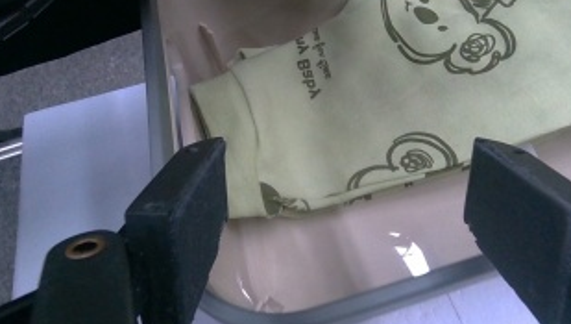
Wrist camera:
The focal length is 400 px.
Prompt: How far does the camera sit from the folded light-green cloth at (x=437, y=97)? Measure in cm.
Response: 19.1 cm

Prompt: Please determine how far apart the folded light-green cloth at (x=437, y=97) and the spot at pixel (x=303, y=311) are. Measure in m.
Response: 0.133 m

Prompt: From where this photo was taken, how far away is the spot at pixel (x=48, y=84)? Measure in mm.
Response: 1227 mm

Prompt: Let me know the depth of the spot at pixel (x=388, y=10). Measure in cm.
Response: 21.0 cm

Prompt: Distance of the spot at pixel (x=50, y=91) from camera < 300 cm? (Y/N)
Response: Y

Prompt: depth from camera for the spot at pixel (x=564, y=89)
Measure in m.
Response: 0.175 m

